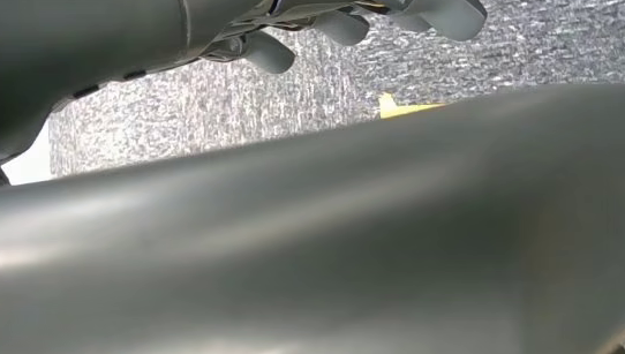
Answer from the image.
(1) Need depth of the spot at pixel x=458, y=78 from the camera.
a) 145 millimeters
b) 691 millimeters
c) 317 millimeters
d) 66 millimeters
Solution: b
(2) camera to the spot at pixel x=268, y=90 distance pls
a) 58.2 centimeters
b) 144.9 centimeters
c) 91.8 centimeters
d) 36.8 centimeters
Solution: c
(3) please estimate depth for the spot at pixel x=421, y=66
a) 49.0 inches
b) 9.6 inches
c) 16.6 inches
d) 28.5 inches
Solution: d
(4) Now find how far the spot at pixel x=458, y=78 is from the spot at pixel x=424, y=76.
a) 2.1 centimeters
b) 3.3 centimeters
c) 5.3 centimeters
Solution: c
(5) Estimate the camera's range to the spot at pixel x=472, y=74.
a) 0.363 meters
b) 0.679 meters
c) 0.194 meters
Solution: b
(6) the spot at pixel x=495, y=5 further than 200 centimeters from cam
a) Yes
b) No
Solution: b
